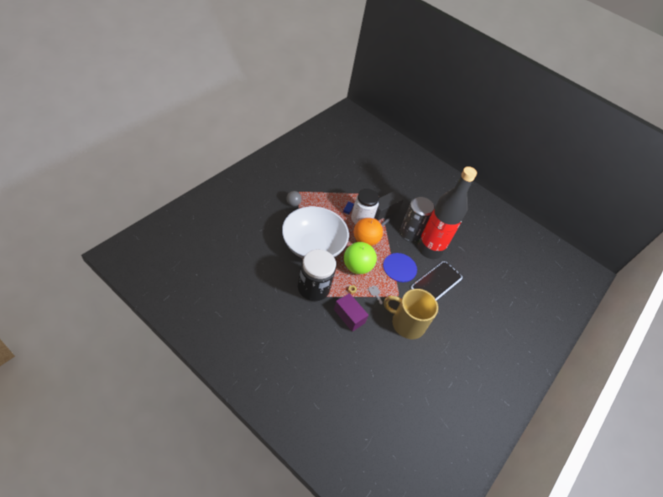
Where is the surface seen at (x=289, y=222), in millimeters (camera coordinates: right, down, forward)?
(-111, -70, 1303)

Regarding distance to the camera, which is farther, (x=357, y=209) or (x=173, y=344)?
(x=357, y=209)

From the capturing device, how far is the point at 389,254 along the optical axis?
52.48 inches

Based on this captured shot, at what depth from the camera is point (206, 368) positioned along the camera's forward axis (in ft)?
3.497

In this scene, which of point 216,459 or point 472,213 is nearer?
point 472,213

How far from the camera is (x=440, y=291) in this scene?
1.273 metres

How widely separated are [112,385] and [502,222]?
1504 millimetres

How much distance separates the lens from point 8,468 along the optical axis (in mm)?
1609

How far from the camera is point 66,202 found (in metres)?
2.289

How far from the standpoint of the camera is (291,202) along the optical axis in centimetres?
135.8

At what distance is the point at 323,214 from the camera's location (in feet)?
4.382

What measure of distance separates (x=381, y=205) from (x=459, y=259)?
26.6 cm

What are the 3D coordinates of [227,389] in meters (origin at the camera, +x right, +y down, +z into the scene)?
(-0.225, 0.304, 1.045)

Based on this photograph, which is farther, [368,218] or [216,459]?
[216,459]

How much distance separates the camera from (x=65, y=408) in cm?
174.4

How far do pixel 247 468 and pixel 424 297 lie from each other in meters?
0.999

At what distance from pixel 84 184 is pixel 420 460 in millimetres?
2083
